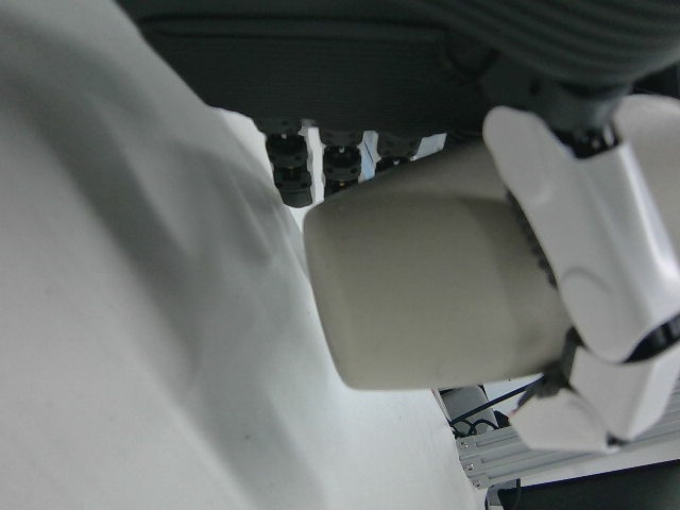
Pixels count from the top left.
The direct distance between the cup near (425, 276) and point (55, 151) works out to 0.083 metres.
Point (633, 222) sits 0.071 metres from the camera.
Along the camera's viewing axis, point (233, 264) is 0.172 metres out.
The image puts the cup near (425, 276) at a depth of 0.104 metres.
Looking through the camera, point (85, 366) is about 0.093 metres away.
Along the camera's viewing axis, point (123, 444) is 0.095 metres out.
